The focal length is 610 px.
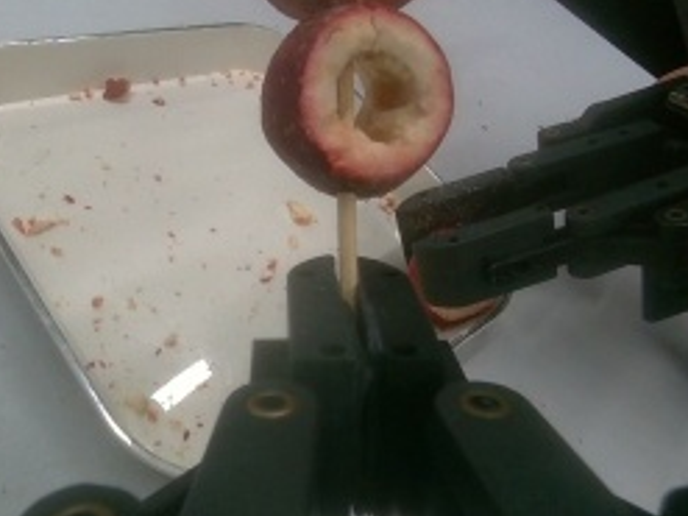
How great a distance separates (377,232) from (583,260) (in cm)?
7.0

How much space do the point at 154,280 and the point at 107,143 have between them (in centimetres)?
5.5

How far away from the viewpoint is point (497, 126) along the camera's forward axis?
12.53 inches

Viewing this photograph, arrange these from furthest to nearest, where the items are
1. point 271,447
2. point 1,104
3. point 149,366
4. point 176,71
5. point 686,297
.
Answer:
point 176,71, point 686,297, point 1,104, point 149,366, point 271,447

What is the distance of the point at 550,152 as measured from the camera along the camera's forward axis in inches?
8.64

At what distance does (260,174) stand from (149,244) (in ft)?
0.180

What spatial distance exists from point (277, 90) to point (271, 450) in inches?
1.98

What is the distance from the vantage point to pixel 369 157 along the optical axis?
8.7 centimetres

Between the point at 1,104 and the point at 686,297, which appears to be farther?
the point at 686,297

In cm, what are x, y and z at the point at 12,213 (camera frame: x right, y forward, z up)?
(-9.1, 15.6, 1.2)

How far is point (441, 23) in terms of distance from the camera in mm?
371

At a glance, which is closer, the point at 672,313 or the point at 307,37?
the point at 307,37

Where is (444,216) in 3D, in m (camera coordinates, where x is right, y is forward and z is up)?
(0.032, 0.204, 0.014)

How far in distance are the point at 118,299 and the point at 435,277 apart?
0.089 m

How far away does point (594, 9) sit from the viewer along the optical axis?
550 mm

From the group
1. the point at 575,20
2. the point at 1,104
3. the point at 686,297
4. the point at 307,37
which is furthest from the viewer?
the point at 575,20

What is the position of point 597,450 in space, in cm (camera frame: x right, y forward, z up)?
(8.2, 20.5, -6.3)

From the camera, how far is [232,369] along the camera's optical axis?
0.517ft

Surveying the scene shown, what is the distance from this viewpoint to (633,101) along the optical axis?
0.739ft

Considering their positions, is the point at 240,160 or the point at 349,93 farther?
the point at 240,160

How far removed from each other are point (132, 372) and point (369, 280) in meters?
0.073

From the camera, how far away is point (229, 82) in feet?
0.780

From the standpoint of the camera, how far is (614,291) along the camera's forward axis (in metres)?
0.269
